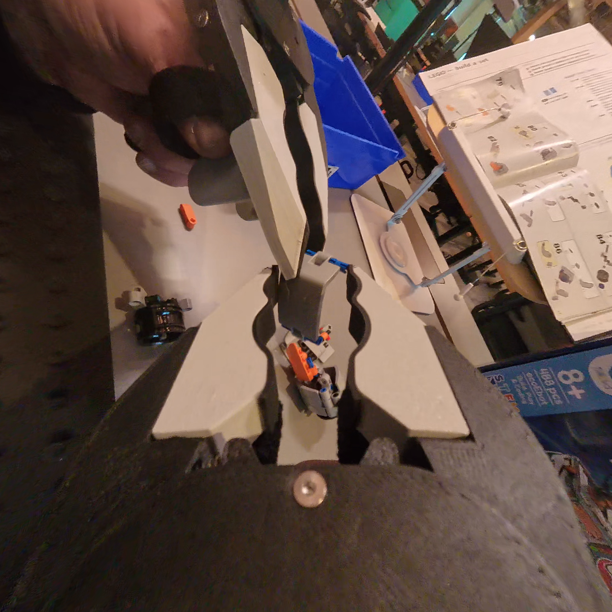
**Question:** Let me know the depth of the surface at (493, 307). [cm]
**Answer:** 136.1 cm

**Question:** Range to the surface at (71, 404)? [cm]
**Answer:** 15.3 cm

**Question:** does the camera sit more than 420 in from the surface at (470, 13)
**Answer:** Nope

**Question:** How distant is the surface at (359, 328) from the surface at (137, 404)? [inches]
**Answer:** 2.8 in

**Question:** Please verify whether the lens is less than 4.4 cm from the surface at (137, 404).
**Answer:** Nope

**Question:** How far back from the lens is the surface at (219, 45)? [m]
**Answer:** 0.100 m

